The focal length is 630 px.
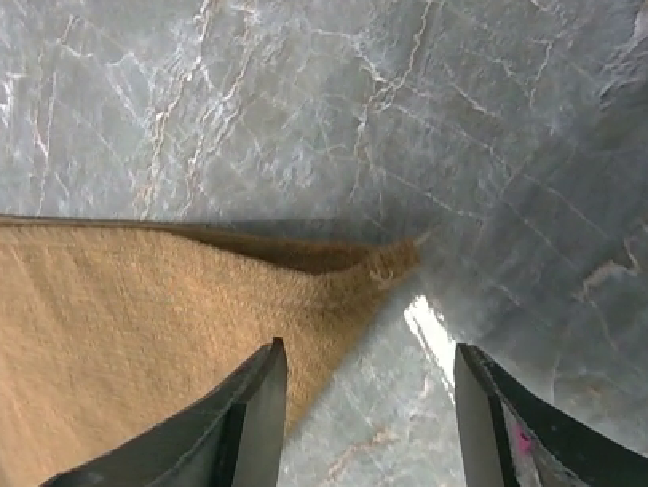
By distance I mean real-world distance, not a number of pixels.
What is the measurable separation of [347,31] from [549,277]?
0.076 metres

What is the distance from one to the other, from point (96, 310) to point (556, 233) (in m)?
0.216

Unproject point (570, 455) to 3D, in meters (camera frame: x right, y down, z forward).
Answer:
(0.033, 0.028, 0.078)

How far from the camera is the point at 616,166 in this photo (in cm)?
11.9

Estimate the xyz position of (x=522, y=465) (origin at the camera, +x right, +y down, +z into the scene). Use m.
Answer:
(0.027, 0.030, 0.080)

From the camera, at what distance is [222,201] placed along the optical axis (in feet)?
0.670

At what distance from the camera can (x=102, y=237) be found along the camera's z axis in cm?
25.2

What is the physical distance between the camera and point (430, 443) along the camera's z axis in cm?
17.3

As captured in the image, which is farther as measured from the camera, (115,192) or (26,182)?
(26,182)

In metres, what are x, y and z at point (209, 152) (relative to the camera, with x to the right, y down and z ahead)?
(-0.035, -0.028, 0.201)

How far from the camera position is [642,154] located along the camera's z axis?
0.378ft

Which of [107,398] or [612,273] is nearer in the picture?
[612,273]

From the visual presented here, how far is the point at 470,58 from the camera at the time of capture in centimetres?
13.4

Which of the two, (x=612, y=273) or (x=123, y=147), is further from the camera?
(x=123, y=147)

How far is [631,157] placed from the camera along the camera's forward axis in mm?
117

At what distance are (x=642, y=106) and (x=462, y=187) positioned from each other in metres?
0.043

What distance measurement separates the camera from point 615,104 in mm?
116

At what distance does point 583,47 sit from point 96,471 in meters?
0.110

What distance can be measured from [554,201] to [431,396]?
67mm

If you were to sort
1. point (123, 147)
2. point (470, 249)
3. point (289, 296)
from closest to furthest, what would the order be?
1. point (470, 249)
2. point (289, 296)
3. point (123, 147)

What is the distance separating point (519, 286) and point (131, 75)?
148mm

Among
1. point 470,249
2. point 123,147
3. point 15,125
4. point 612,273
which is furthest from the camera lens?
point 15,125

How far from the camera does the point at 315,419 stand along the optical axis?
205 mm
